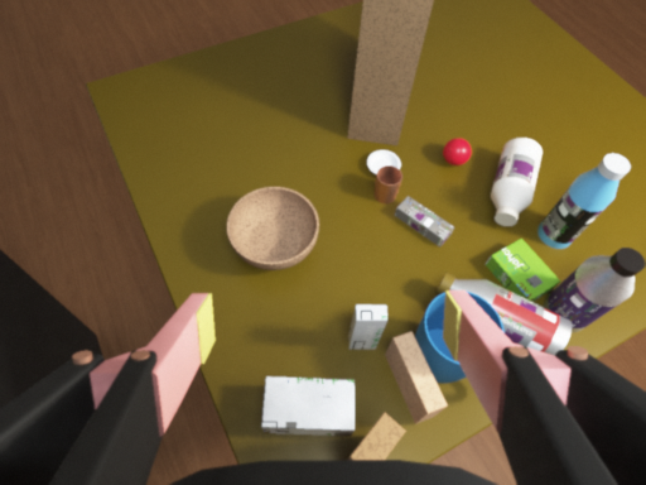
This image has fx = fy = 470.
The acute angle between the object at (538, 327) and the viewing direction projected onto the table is 64°.
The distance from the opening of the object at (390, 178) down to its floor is 4.5 cm.
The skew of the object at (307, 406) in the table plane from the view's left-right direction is 2°.
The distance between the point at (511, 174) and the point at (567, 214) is 9.6 cm.
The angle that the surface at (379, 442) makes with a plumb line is 90°.
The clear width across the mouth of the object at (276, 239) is 11.5 cm.
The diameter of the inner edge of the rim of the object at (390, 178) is 3.4 cm.
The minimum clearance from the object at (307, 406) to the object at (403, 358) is 5.6 cm.
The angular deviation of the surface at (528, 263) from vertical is 90°.
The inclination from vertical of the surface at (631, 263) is 89°.
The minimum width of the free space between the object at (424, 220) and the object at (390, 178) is 1.5 cm.
